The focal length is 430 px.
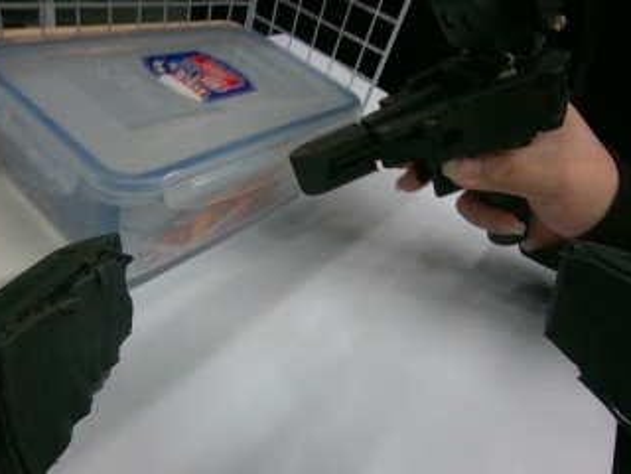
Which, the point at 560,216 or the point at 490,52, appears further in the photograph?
the point at 560,216

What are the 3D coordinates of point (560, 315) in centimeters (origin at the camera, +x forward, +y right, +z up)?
(8.6, 4.8, -1.5)

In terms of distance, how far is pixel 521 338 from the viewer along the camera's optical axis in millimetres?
293

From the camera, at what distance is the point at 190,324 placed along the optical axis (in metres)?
0.219

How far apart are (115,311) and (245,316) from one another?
0.511 feet

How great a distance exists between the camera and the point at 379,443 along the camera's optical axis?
0.674ft

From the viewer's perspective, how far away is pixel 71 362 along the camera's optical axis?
68 mm

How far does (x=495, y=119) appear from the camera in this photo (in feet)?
0.645

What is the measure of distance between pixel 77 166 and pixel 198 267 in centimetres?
9.6

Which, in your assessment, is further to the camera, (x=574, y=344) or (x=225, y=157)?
(x=225, y=157)

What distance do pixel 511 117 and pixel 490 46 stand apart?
0.035 m

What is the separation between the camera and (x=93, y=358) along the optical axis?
75mm

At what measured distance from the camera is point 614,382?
0.249 feet

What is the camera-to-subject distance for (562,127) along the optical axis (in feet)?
0.711

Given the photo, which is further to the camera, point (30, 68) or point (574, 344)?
point (30, 68)

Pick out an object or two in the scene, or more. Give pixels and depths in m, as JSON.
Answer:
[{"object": "box", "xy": [146, 127], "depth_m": 0.194}]

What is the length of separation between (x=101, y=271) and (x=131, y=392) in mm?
132

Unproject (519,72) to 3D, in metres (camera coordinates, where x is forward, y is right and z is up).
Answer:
(0.195, 0.091, 0.074)
